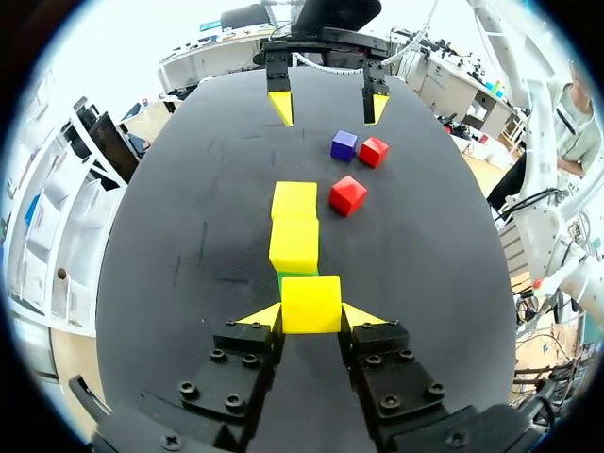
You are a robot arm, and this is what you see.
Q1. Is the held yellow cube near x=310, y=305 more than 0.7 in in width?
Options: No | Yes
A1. Yes

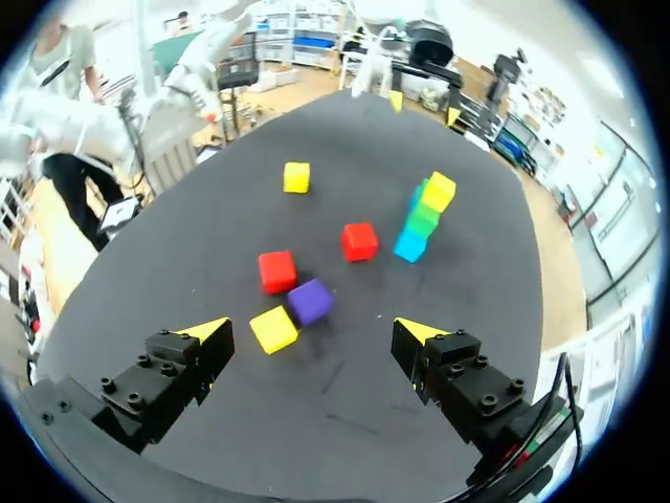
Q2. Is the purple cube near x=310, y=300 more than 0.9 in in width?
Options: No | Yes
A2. Yes

